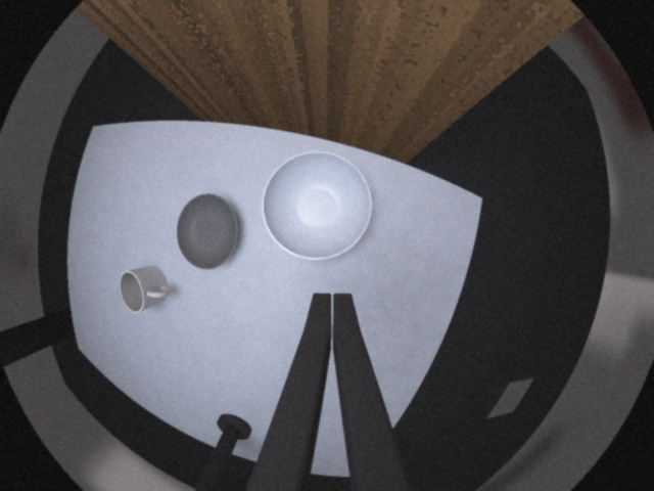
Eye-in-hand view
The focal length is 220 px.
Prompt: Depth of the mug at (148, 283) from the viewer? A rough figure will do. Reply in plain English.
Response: Around 30 cm.

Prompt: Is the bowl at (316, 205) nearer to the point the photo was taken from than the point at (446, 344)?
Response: yes

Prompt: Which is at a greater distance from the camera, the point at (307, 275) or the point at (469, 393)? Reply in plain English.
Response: It would be the point at (469, 393).

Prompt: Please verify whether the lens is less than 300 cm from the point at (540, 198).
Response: yes

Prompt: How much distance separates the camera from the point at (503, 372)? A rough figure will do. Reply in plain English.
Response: Estimated at 109 cm.

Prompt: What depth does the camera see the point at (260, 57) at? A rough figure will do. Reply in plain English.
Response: The depth is 44 cm.

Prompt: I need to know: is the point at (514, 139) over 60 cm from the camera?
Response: yes

